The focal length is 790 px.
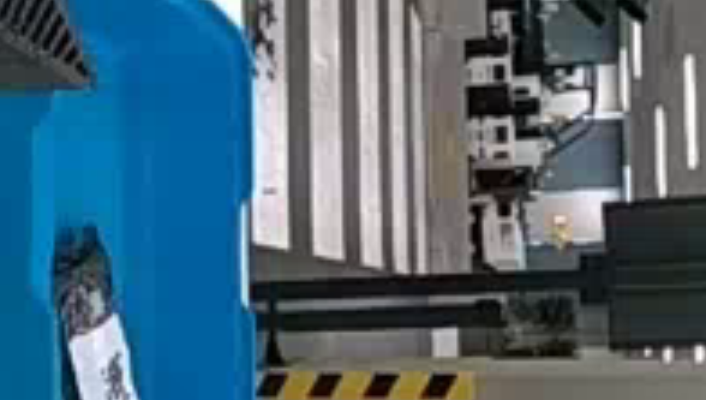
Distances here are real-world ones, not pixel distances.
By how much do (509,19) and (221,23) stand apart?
8.815 meters

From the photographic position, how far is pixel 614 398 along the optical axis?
7.611 ft

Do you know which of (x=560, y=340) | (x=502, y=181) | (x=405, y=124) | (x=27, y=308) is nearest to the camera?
(x=27, y=308)

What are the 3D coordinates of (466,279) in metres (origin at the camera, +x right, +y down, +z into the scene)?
(0.255, 0.181, 1.750)

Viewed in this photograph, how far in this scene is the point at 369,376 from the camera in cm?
252.7

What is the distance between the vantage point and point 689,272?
5.334ft

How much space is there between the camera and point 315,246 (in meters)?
3.546

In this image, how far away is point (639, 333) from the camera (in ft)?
5.678

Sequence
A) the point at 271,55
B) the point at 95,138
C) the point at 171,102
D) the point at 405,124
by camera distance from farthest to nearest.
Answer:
the point at 405,124 > the point at 271,55 > the point at 171,102 > the point at 95,138

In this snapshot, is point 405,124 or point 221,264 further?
point 405,124

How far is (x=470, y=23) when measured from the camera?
744.3 centimetres

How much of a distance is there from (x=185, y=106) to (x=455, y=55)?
25.556 feet

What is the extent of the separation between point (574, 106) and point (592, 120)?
26.6 centimetres

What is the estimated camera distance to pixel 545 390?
2.374m

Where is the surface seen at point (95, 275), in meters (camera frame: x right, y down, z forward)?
(-0.148, 0.044, 0.449)

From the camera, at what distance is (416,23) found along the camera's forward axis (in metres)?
6.511

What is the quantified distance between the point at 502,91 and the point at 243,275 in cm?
904.2

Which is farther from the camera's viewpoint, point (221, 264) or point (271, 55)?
point (271, 55)

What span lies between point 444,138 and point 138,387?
717.9 cm

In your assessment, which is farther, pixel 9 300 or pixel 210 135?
pixel 210 135

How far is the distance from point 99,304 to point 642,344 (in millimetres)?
1559

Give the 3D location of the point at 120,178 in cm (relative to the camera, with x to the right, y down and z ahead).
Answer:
(-15.9, -1.4, 54.3)

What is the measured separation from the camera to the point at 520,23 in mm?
8871
